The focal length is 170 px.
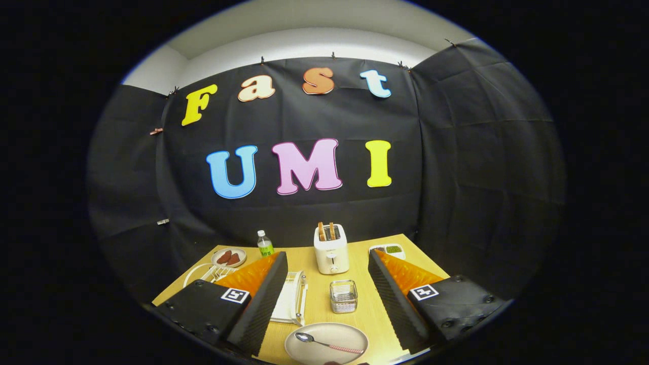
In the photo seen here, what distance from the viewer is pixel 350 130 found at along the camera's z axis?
0.873 metres

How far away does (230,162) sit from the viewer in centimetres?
78.4

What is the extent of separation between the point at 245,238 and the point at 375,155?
0.938m

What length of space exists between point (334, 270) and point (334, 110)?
0.912 metres

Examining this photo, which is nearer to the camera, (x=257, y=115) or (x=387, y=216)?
(x=257, y=115)

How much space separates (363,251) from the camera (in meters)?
0.728

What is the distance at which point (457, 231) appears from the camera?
0.760 metres

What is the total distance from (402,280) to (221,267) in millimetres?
694

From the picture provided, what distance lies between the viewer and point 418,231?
1056mm

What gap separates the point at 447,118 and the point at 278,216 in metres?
1.248

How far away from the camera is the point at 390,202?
37.45 inches

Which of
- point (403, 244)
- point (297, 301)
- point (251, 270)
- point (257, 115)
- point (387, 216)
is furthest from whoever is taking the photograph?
point (387, 216)

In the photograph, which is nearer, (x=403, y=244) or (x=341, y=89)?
(x=403, y=244)

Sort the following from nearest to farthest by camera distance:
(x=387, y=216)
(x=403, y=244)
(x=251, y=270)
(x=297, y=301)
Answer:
(x=251, y=270) → (x=297, y=301) → (x=403, y=244) → (x=387, y=216)

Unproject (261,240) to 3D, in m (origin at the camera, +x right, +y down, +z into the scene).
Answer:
(-0.268, 0.235, 0.597)

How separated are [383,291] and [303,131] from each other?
87.6 centimetres

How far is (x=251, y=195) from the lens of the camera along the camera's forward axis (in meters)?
0.819

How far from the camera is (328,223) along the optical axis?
0.893 metres

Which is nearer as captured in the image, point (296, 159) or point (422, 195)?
point (296, 159)

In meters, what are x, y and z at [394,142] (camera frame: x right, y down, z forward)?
(0.397, -0.327, 0.925)

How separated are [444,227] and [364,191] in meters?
0.609

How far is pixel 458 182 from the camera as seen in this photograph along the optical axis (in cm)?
77.5

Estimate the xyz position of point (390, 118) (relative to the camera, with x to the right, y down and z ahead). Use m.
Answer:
(0.389, -0.511, 0.912)
